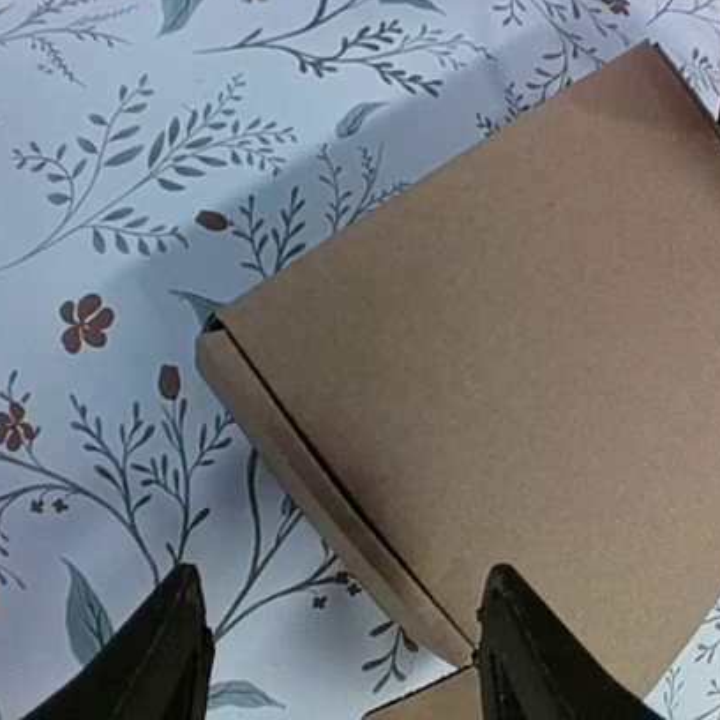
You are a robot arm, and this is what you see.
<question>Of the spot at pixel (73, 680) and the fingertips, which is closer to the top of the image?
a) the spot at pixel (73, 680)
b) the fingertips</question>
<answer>b</answer>
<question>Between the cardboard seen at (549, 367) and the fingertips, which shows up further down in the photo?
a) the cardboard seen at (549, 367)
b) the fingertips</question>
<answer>b</answer>
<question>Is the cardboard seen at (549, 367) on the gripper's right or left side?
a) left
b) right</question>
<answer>b</answer>
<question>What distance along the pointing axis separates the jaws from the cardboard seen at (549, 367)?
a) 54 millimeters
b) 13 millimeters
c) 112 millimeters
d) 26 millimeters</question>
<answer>a</answer>
